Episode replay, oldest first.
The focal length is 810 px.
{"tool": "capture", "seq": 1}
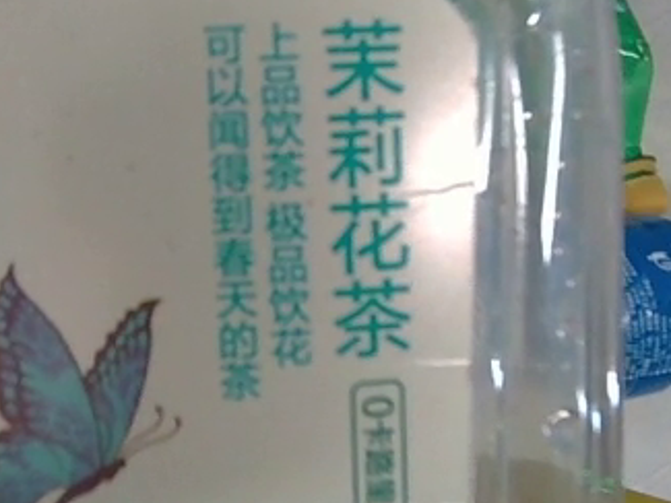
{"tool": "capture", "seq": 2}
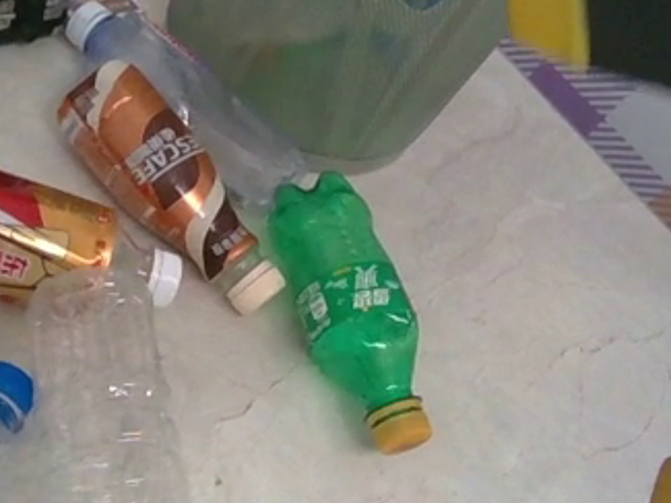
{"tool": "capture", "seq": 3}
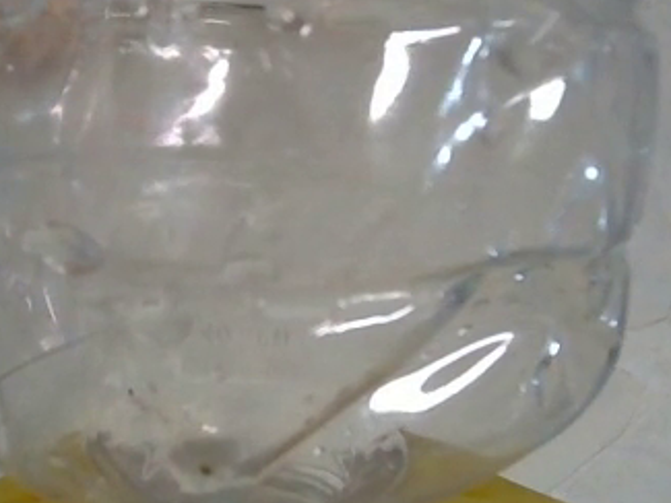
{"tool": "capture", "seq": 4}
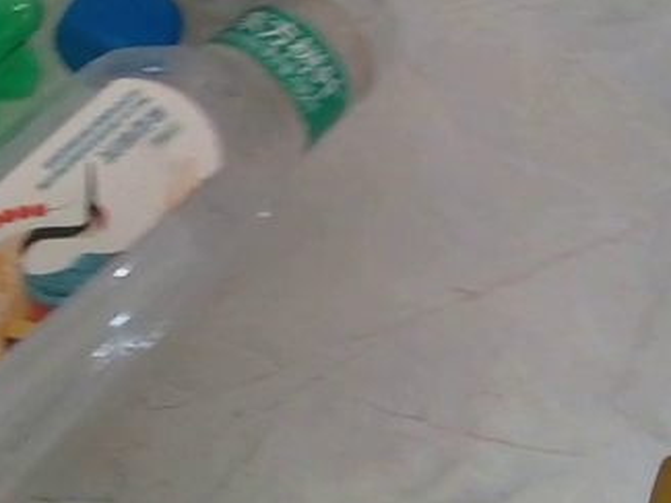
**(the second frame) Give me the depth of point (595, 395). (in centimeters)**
55.9 centimetres

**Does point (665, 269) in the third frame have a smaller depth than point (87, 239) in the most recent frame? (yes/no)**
no

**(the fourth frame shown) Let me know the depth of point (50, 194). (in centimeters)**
16.0 centimetres

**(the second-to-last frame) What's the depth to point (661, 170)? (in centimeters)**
35.7 centimetres

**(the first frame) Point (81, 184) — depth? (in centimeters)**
5.0 centimetres

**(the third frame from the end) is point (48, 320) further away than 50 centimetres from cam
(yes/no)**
no

